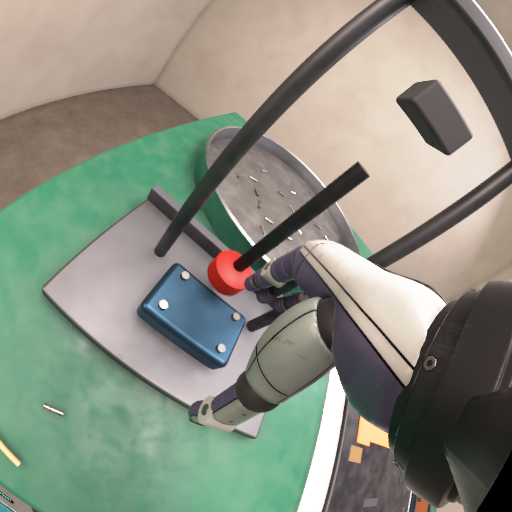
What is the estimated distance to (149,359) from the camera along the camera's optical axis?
0.755 feet

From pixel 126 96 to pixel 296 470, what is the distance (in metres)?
2.541

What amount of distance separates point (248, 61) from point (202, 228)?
85.69 inches

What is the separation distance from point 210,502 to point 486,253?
3.311 metres

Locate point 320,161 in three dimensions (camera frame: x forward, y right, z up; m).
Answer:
(2.091, 0.608, 0.891)

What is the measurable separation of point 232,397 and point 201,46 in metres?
2.654

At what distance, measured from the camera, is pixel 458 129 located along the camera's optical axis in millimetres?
106

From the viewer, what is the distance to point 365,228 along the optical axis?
2.346 m

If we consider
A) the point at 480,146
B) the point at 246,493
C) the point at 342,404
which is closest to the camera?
the point at 246,493

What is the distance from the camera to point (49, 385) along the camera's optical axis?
154 mm

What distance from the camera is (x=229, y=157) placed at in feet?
0.633

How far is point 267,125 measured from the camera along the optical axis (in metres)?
0.170

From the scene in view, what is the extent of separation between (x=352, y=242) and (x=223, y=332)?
619 mm

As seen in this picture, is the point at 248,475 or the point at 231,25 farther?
the point at 231,25

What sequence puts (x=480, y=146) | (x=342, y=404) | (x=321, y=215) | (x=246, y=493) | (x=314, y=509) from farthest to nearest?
(x=480, y=146)
(x=321, y=215)
(x=342, y=404)
(x=314, y=509)
(x=246, y=493)

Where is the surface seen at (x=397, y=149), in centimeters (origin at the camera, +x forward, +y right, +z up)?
(176.6, 128.1, 96.4)

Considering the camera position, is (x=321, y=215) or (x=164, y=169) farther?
(x=321, y=215)

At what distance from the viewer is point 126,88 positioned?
166.3cm

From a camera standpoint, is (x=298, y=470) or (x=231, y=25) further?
(x=231, y=25)

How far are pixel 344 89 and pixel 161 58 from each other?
1.793m

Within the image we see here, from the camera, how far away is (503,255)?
1.822 meters

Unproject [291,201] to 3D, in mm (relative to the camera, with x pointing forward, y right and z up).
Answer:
(678, 103, 158)

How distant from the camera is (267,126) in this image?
171 millimetres
